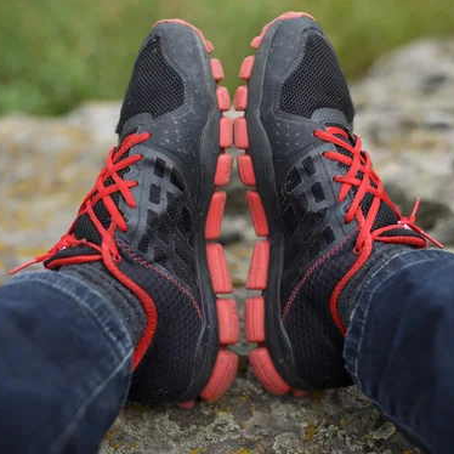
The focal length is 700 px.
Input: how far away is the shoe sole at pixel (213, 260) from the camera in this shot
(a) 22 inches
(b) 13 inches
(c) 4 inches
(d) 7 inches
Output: a
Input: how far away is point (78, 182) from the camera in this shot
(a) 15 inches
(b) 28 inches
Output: b
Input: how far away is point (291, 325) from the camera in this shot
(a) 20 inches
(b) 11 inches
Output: a
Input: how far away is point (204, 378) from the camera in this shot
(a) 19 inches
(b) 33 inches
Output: a
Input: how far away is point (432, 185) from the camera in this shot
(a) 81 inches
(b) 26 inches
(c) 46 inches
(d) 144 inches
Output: b
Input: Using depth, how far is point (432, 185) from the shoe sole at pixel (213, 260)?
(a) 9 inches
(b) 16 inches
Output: a
